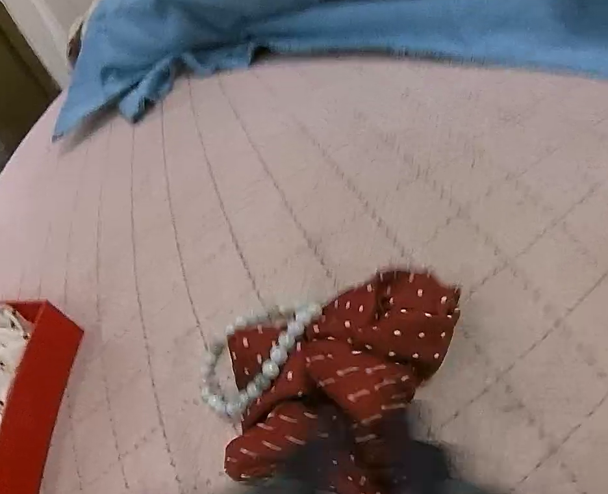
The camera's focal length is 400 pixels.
- Given the spot at (62, 66) and the spot at (595, 261), return the one farther from the camera.
- The spot at (62, 66).
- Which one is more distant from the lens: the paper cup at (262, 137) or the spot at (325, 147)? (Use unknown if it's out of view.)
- unknown
- What distance is the spot at (386, 119) from the camera at? A rough figure will do. Say it as you would aloud.
- Nine inches.
